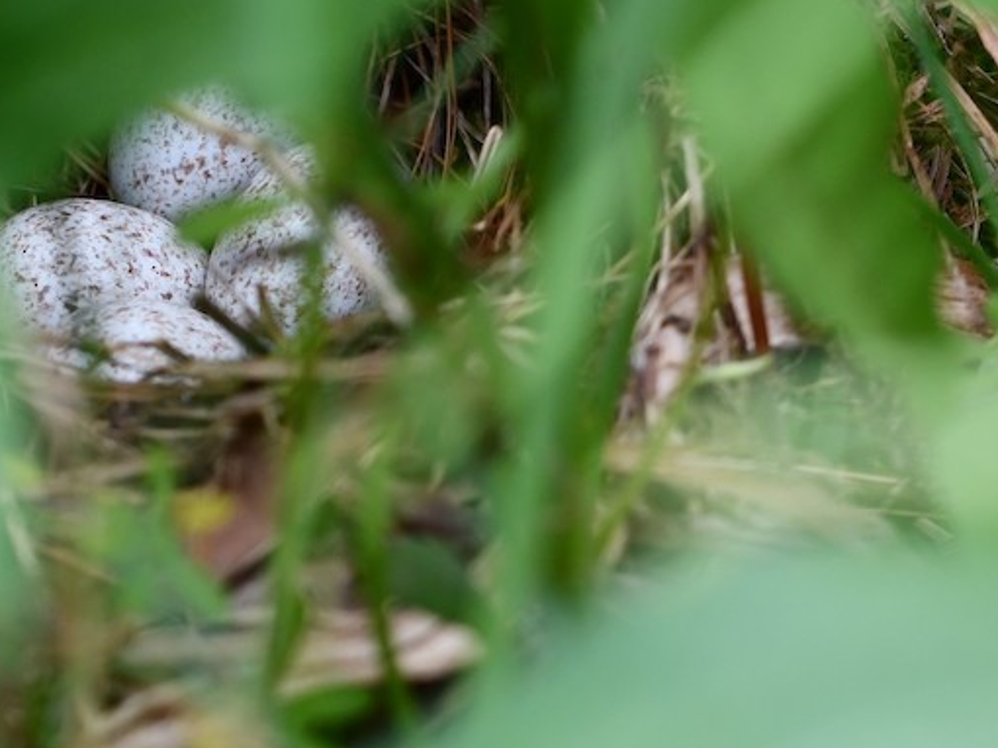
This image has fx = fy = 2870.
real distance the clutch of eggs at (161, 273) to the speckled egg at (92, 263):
0.006 meters
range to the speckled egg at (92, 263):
0.261 meters
